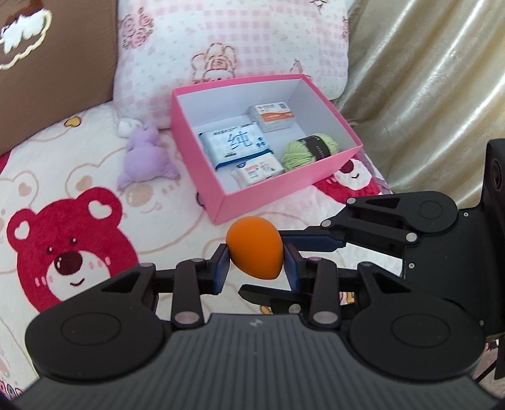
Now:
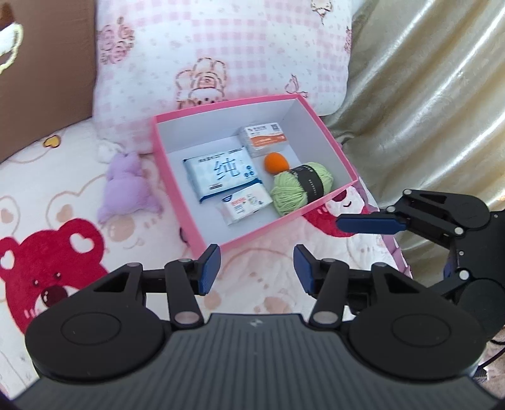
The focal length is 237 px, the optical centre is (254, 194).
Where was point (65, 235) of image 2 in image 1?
[83, 203]
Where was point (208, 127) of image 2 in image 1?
[221, 104]
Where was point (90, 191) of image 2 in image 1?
[110, 163]
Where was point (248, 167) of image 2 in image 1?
[259, 139]
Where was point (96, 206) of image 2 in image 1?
[115, 174]
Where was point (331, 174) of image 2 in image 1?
[337, 143]
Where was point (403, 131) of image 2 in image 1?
[405, 112]
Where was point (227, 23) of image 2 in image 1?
[235, 14]
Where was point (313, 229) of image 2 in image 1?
[324, 196]
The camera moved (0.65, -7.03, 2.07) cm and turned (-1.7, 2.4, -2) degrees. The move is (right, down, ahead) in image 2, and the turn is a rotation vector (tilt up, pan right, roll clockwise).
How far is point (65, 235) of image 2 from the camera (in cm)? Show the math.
In image 1: (83, 203)
Lens distortion: too large to triangulate
Depth by eye ≈ 28.2 cm
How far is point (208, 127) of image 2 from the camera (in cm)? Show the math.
In image 1: (221, 104)
Lens distortion: too large to triangulate
Depth by eye ≈ 39.4 cm
